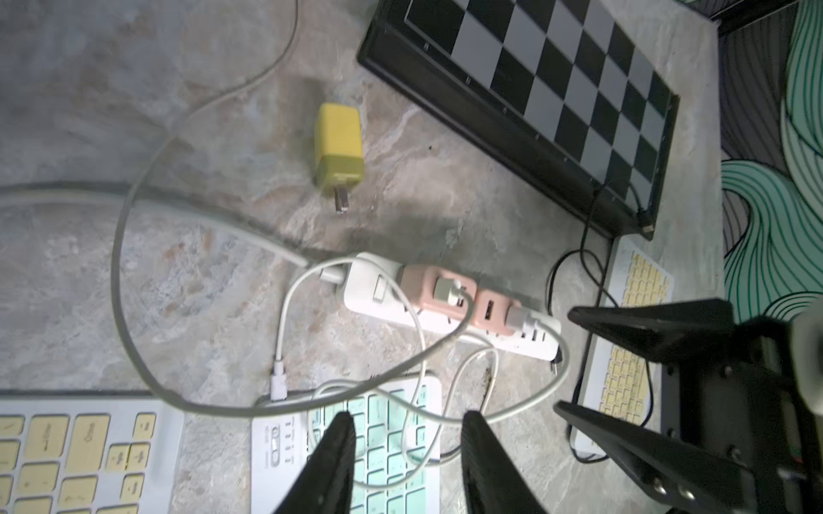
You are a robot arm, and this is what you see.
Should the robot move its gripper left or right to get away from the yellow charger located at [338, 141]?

Right.

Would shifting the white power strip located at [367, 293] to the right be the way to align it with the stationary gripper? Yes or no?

Yes.

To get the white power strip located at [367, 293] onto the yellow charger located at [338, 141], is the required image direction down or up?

Up.

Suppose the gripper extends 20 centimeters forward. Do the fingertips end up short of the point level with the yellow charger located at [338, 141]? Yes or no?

No.

